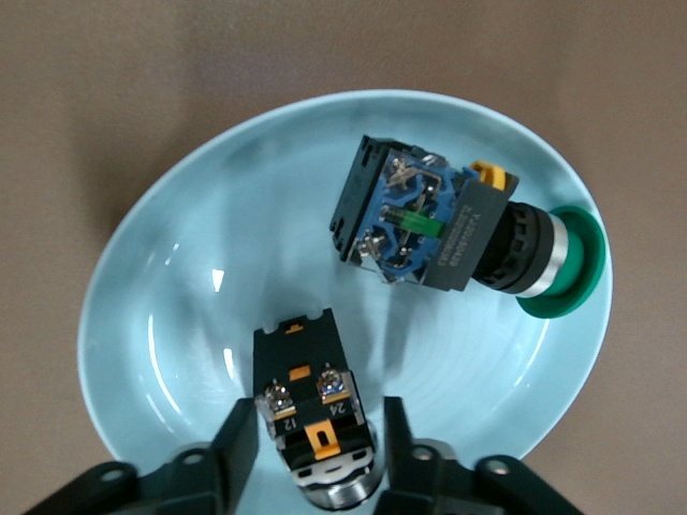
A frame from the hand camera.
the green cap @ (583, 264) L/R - Right
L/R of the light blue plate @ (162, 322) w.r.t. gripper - Left
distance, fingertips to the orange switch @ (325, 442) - 4 centimetres
